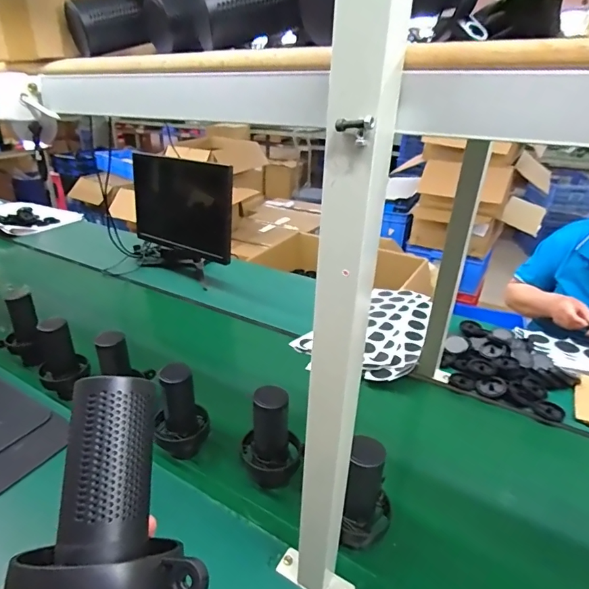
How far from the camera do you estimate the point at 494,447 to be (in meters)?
0.868

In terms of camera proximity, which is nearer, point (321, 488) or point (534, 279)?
point (321, 488)

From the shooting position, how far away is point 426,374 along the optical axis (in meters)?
0.946

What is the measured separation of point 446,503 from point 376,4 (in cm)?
87.5

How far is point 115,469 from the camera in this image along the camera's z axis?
248mm

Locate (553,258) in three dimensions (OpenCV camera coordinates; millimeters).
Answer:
(684, -93, 1203)

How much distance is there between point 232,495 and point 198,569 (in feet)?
1.842

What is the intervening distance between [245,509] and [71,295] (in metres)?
1.006

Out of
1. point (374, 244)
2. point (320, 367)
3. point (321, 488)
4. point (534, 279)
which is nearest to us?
point (374, 244)

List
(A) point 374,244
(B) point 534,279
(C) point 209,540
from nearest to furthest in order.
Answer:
(A) point 374,244, (C) point 209,540, (B) point 534,279

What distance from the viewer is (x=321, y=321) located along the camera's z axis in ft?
1.225

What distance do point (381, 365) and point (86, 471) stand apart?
0.795 meters

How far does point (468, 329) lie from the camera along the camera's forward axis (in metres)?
1.105

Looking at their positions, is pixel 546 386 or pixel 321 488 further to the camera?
pixel 546 386

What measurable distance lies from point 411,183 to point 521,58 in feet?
6.682

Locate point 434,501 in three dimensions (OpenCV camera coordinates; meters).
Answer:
(0.281, 0.422, 0.877)

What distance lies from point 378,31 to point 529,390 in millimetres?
842

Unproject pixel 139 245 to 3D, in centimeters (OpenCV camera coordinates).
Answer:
(-56.8, -17.4, 152.2)

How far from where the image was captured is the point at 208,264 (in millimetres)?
1457

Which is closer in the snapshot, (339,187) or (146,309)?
(339,187)

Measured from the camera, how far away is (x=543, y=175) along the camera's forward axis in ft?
7.031

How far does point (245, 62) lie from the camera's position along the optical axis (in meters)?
0.362

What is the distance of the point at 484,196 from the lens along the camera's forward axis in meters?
2.001
